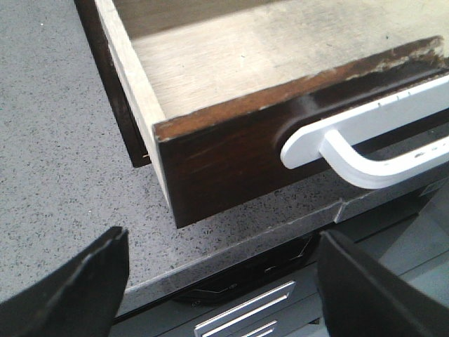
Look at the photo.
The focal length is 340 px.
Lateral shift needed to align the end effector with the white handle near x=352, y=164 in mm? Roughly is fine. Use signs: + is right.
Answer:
+56
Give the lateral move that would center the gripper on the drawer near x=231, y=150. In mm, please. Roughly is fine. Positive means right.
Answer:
+4
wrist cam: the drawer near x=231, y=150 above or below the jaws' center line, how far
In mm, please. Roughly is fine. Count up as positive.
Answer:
+20
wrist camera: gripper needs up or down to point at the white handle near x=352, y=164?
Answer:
up
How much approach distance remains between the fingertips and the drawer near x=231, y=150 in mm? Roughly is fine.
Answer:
45
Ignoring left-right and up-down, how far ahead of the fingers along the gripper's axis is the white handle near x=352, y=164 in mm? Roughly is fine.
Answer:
41
